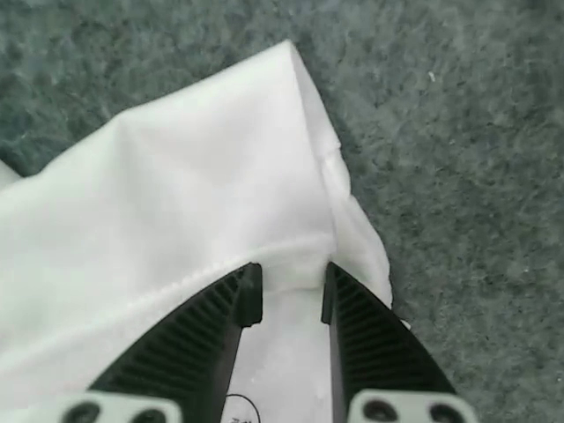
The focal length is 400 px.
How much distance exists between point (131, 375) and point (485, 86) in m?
0.113

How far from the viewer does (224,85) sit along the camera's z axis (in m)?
0.107

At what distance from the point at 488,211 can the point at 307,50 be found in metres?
0.074

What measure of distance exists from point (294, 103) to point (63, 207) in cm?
7.3

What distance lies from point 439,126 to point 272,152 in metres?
0.048

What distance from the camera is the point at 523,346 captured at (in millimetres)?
147

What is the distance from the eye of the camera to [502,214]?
0.125 metres

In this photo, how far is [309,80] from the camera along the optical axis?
10.8 centimetres

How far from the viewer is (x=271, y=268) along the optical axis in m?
0.129

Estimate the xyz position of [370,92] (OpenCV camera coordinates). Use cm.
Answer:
(2.2, -3.3, 10.9)

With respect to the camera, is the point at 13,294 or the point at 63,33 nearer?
the point at 63,33

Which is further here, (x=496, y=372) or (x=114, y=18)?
(x=496, y=372)

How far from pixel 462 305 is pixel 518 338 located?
0.091 ft

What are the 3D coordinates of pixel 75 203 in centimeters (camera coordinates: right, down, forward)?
(-6.2, -0.3, 11.6)

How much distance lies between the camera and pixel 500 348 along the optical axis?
147 millimetres

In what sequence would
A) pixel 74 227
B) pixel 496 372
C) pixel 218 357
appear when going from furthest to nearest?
pixel 496 372 > pixel 74 227 > pixel 218 357

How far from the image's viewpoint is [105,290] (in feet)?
0.419

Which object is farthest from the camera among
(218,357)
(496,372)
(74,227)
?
(496,372)

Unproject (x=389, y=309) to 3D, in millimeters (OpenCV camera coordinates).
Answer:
(27, 26, 107)

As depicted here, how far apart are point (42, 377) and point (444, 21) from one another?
0.539 feet

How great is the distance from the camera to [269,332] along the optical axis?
13.9 cm

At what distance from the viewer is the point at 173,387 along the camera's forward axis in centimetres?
8.1

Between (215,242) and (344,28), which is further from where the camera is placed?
(215,242)
